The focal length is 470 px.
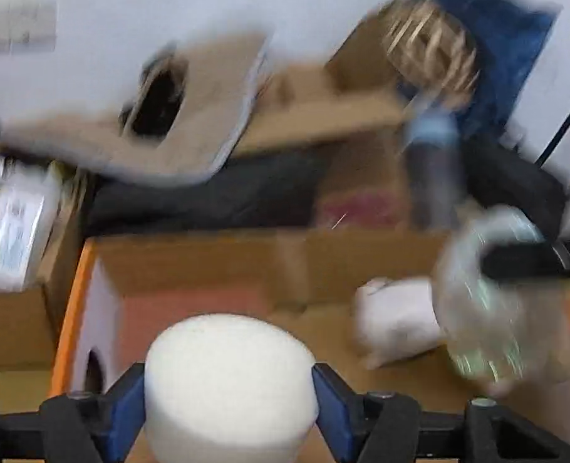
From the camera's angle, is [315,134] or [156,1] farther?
[156,1]

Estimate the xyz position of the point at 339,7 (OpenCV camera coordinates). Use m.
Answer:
(0.114, -0.430, 0.825)

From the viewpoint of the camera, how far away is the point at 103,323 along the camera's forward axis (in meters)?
0.27

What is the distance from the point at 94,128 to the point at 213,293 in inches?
9.84

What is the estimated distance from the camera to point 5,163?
0.45 meters

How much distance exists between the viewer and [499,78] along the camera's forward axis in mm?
745

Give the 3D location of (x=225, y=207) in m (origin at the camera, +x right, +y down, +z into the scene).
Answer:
(-0.048, -0.019, 0.375)

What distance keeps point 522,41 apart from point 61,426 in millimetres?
919

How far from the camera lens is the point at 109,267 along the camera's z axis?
30.7cm

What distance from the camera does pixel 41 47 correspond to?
2.291 ft

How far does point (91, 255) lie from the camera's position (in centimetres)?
29.0

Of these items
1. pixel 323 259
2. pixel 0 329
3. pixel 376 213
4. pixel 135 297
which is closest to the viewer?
pixel 0 329

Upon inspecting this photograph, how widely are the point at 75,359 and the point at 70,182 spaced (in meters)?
0.26

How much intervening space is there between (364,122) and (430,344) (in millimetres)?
235

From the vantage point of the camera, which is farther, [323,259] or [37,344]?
[323,259]

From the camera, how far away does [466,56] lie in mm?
748

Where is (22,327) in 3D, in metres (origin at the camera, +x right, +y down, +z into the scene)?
(-0.168, 0.061, 0.263)

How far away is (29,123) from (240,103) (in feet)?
0.77

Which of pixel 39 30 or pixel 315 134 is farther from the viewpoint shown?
pixel 39 30

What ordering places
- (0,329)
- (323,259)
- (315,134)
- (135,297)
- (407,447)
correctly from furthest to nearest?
(315,134) → (323,259) → (135,297) → (0,329) → (407,447)

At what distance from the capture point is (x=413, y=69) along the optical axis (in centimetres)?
76.4

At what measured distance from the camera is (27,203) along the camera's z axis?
27.1 centimetres

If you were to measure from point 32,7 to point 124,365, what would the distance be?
2.313ft
